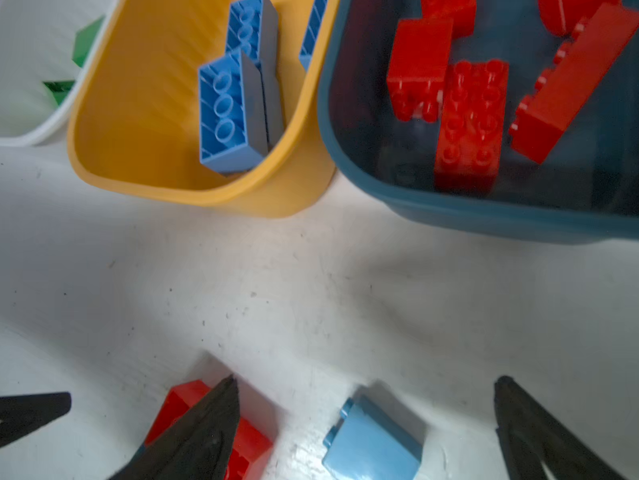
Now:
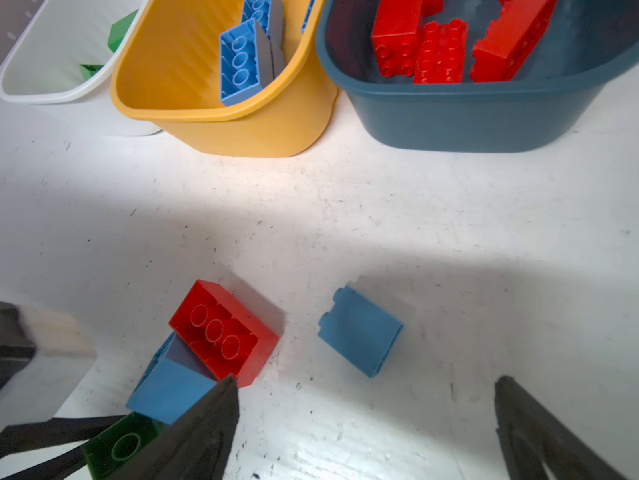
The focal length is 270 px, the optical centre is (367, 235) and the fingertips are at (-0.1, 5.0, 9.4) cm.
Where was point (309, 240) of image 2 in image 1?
[310, 324]
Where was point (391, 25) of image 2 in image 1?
[412, 67]
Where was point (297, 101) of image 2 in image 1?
[296, 170]
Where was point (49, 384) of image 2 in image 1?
out of view
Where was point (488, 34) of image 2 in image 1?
[539, 90]
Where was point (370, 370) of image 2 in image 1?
out of view
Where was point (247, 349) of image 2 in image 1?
[238, 471]
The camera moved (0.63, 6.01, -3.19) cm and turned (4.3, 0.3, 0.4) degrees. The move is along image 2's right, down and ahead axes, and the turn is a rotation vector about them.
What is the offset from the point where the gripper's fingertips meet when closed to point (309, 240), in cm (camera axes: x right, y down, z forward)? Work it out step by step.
Match in image 1: (310, 324)
Lens distortion: small
Corrected for the turn = (310, 324) rotated by (-4.3, -0.3, -0.4) degrees = (308, 348)
Shift in y = 348 - 240 = 108 px
Pixels from centre = 348 - 235 = 113 px
Depth = (focal length * move down - pixels from centre * move ahead) / shift = (270 * 6.01 - 113 * (-3.19)) / 108 = (1622.7 - (-360.47)) / 108 = 1983.17 / 108 = 18.4 cm
Right of the camera = (x - centre x) * depth / focal length = (309 - 367) * 18.4 / 270 = -4.0 cm
Down from the camera = (y - centre y) * depth / focal length = (240 - 235) * 18.4 / 270 = 0.3 cm
Offset = (right, down, depth) - fingertips = (-4.0, 0.3, 18.4) - (-0.1, 5.0, 9.4) = (-3.9, -4.7, 9.0) cm
Between the fingers? no
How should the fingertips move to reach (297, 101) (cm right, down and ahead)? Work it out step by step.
Match in image 1: (296, 170)
Lens distortion: small
Corrected for the turn = (296, 170) rotated by (-4.3, -0.3, -0.4) degrees = (295, 192)
Shift in y = 192 - 101 = 91 px
Pixels from centre = 192 - 235 = -43 px
Depth = (focal length * move down - pixels from centre * move ahead) / shift = (270 * 6.01 - (-43) * (-3.19)) / 91 = (1622.7 - 137.17) / 91 = 1485.53 / 91 = 16.3 cm
Right of the camera ~ -4.2 cm
Down from the camera ~ -7.6 cm
Offset = (right, down, depth) - fingertips = (-4.2, -7.6, 16.3) - (-0.1, 5.0, 9.4) = (-4.1, -12.6, 6.9) cm
Between the fingers? no
